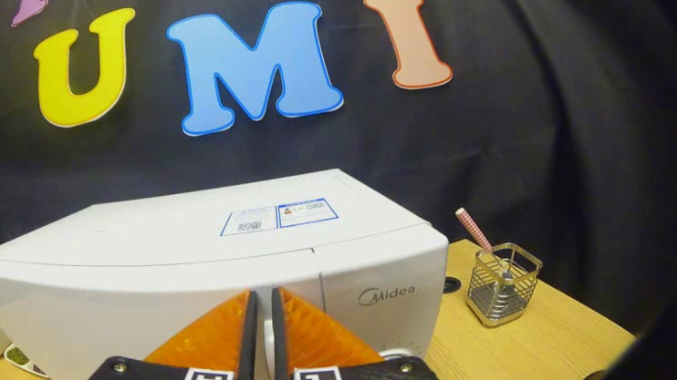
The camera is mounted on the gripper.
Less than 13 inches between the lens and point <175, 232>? yep
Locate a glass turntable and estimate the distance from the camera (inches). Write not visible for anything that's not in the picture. not visible
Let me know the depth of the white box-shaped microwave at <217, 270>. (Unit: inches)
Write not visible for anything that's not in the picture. about 5.4 inches
